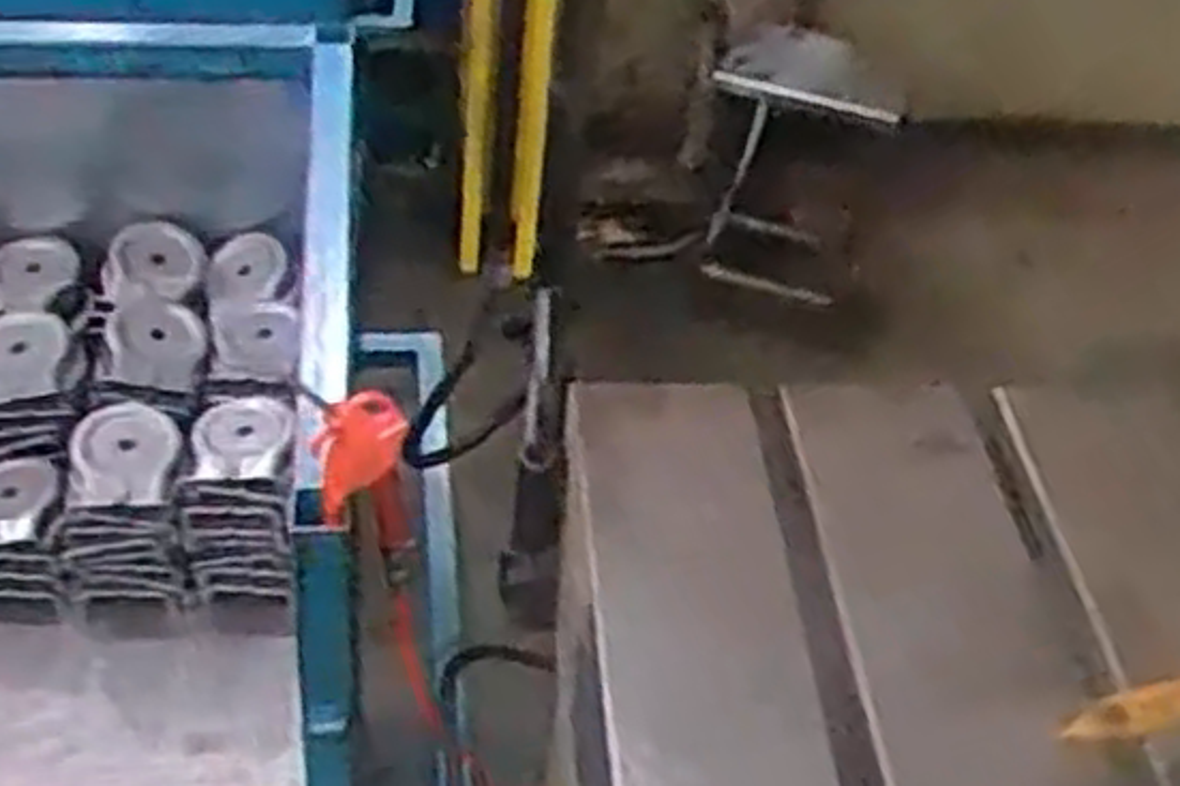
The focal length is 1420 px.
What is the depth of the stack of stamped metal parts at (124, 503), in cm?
132.9
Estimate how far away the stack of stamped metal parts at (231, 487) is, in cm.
134.1
